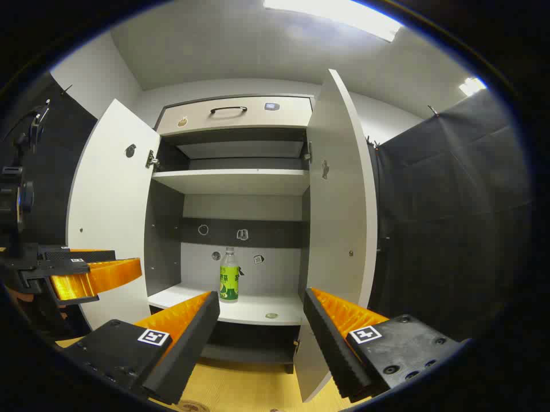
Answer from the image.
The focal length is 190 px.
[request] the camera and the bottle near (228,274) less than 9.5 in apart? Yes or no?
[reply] no
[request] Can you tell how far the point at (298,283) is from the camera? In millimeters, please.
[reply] 642 mm
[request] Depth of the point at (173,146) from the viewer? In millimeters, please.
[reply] 567 mm
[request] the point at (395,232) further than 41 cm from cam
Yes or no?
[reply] yes
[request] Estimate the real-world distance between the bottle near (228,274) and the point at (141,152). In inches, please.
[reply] 19.3 in
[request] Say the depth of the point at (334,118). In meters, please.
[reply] 0.268 m
